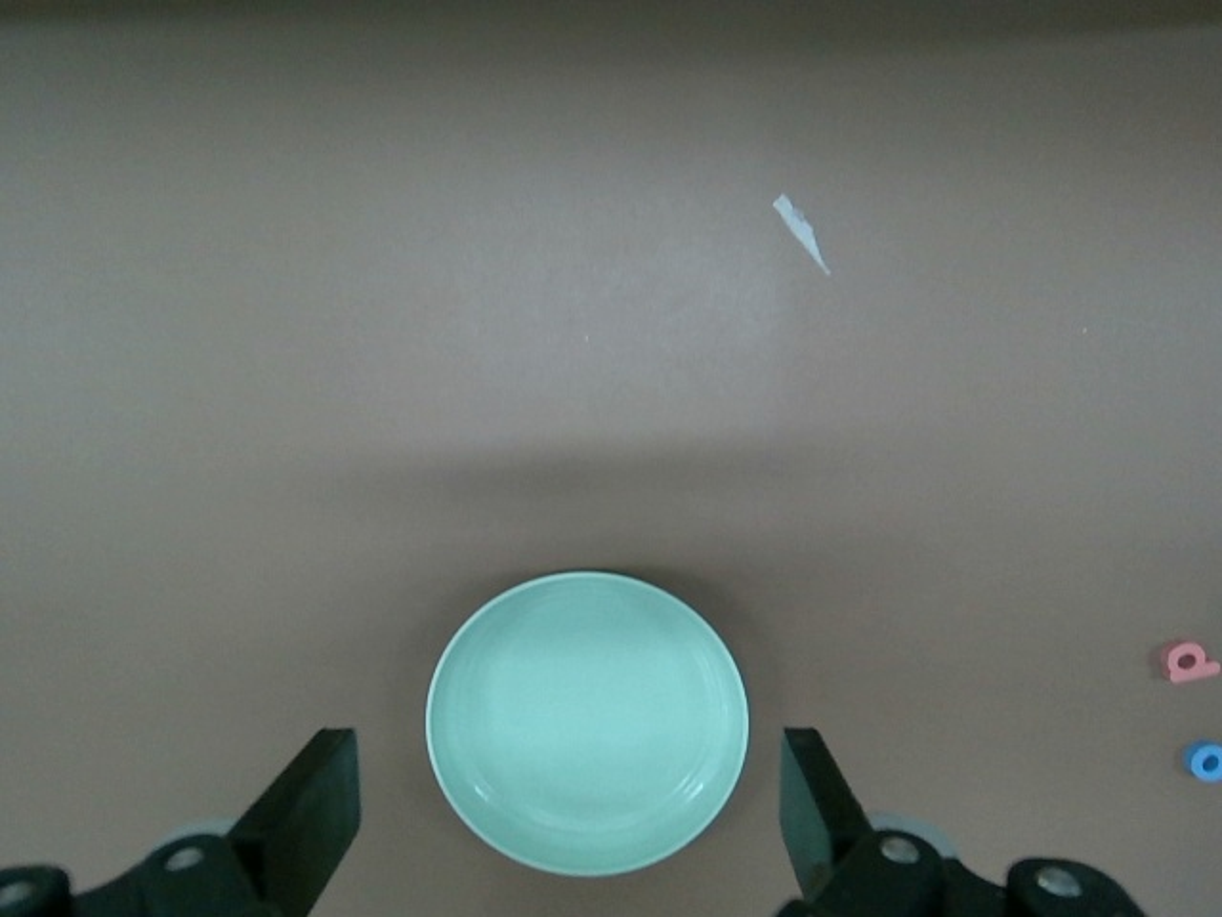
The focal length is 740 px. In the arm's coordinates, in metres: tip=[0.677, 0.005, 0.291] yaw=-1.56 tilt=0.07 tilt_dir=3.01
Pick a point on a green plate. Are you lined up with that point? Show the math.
Green plate: at (585, 723)
Where the gripper would land: (605, 493)
Gap right in the image ≈ -0.016 m
Gap up in the image ≈ -0.147 m
Image right, in the arm's axes = (cos(yaw), sin(yaw)) = (cos(-1.56), sin(-1.56)) = (0.011, -1.000)
Image up, in the arm's axes = (-sin(yaw), cos(yaw)) = (1.000, 0.011)
Move = gap right × image right + gap up × image up = -0.016 × (0.011, -1.000) + (-0.147) × (1.000, 0.011) = (-0.147, 0.014) m
New position = tip + move = (0.677, 0.005) + (-0.147, 0.014) = (0.530, 0.019) m
Length of the move = √((-0.147)² + 0.014²) = 0.148 m
Lined up (within 0.02 m)? 0.148 ≥ 0.02, so no
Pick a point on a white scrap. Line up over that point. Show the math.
White scrap: at (802, 232)
Where the gripper would land: (605, 493)
Gap right in the image ≈ 0.121 m
Gap up in the image ≈ 0.156 m
Image right, in the arm's axes = (cos(yaw), sin(yaw)) = (cos(-1.56), sin(-1.56)) = (0.011, -1.000)
Image up, in the arm's axes = (-sin(yaw), cos(yaw)) = (1.000, 0.011)
Move = gap right × image right + gap up × image up = 0.121 × (0.011, -1.000) + 0.156 × (1.000, 0.011) = (0.157, -0.119) m
New position = tip + move = (0.677, 0.005) + (0.157, -0.119) = (0.834, -0.114) m
Length of the move = √(0.157² + (-0.119)²) = 0.197 m
Already lined up (within 0.02 m)? 0.197 ≥ 0.02, so no
